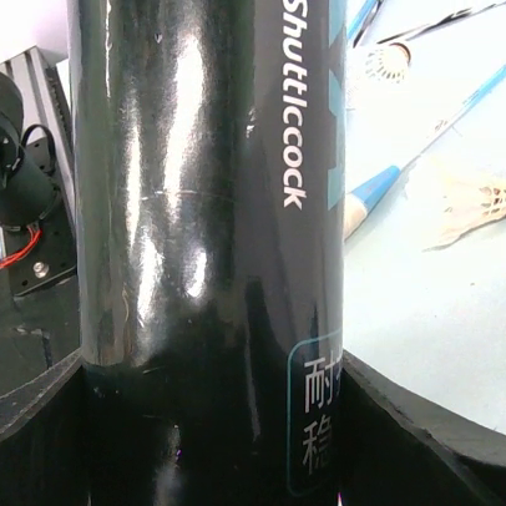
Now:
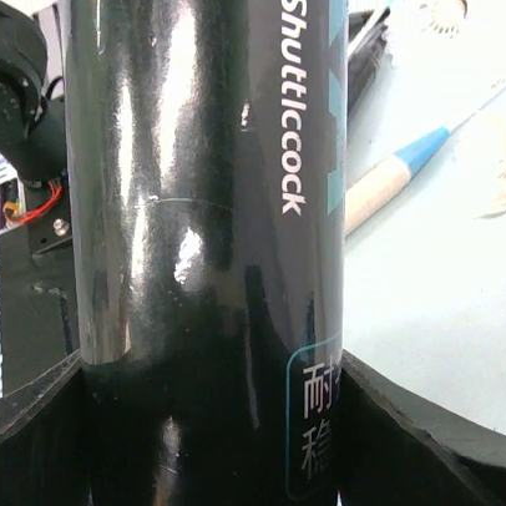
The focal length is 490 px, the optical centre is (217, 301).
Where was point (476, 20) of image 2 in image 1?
[419, 66]
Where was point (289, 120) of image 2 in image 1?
moved
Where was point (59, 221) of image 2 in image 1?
[39, 264]
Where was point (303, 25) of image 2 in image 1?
moved
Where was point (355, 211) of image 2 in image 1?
hidden
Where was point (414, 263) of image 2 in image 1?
[374, 293]
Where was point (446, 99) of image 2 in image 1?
[396, 139]
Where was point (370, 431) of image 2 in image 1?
on the gripper
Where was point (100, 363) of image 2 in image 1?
on the gripper
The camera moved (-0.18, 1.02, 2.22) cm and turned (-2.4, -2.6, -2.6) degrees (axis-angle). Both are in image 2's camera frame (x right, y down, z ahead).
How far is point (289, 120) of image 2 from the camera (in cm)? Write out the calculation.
In image 1: it moved, so can't triangulate
Estimated depth ~ 9.5 cm
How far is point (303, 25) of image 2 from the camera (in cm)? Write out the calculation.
In image 1: it moved, so can't triangulate
Estimated depth ~ 9.6 cm
